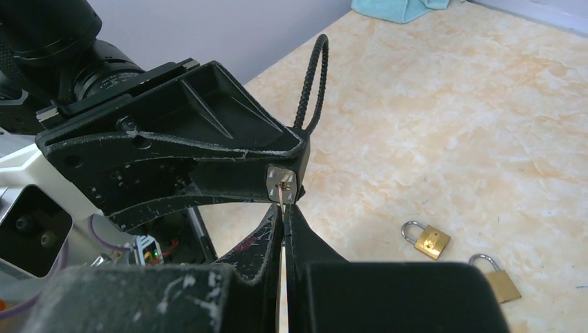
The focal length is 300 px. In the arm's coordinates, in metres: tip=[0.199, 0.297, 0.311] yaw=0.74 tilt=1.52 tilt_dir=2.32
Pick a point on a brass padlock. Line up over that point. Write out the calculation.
Brass padlock: pixel (431, 242)
Where the gripper would land: (365, 321)
Gap right in the picture ≈ 0.100 m
Gap up in the picture ≈ 0.085 m
Picture right, in the arm's axes = (cos(yaw), sin(yaw)) = (cos(0.74), sin(0.74)) = (0.738, 0.674)
Picture up, in the arm's axes = (-sin(yaw), cos(yaw)) = (-0.674, 0.738)
Move = gap right * picture right + gap up * picture up = 0.100 * (0.738, 0.674) + 0.085 * (-0.674, 0.738) = (0.017, 0.130) m
Goal = tip + move = (0.199, 0.297) + (0.017, 0.130) = (0.216, 0.427) m
Length of the move = sqrt(0.017^2 + 0.130^2) = 0.131 m
Already lined up (within 0.02 m)? 0.131 >= 0.02, so no
